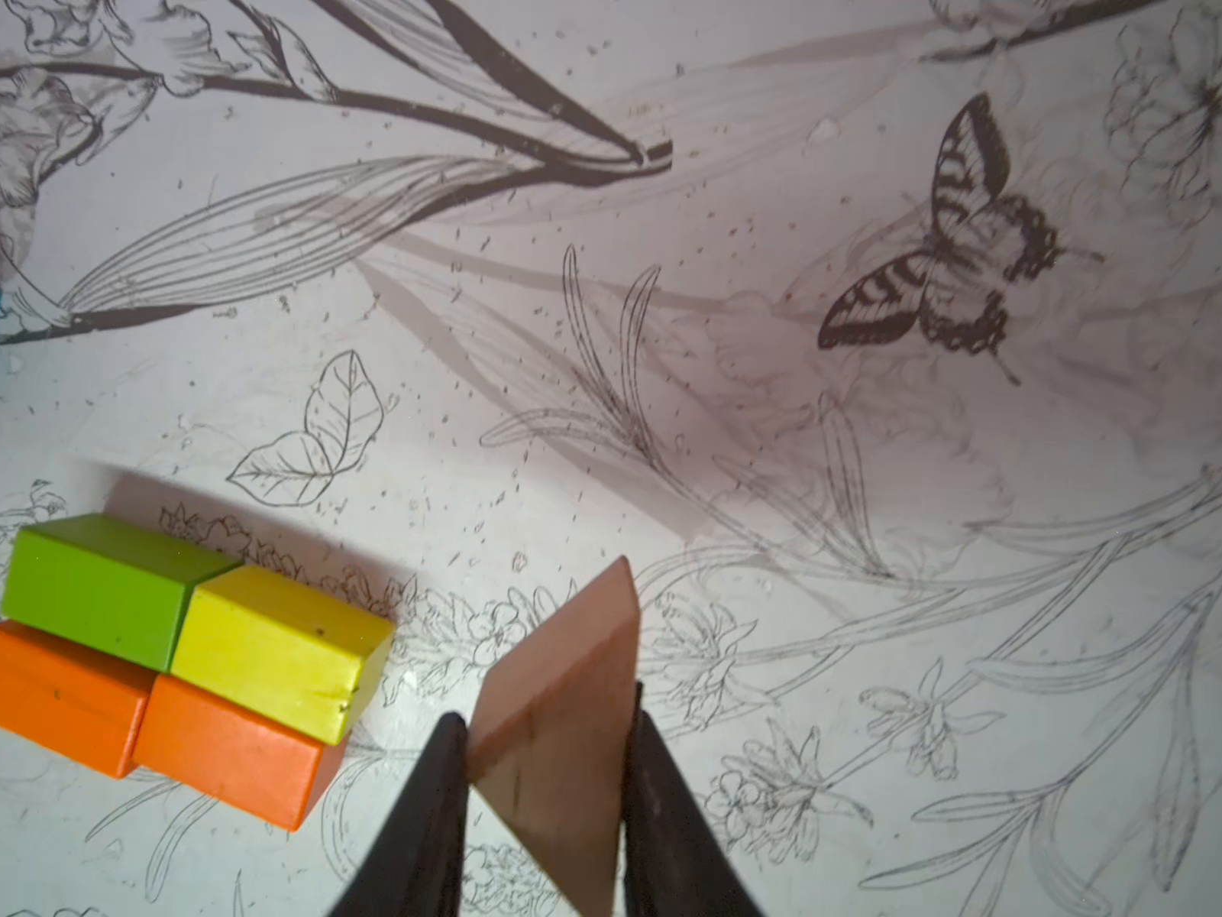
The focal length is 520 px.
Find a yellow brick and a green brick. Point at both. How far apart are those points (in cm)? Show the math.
Yellow brick: pixel (277, 644), depth: about 16.4 cm
Green brick: pixel (99, 584), depth: about 16.8 cm
Difference across the image: about 6.2 cm
Depth difference = 16.8 - 16.4 = 0.4 cm
Distance = sqrt(difference across the image^2 + depth difference^2) = sqrt(6.2^2 + 0.4^2) = 6.2 cm
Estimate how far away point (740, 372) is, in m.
0.180
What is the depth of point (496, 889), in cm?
19.3
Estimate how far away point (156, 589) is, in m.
0.167
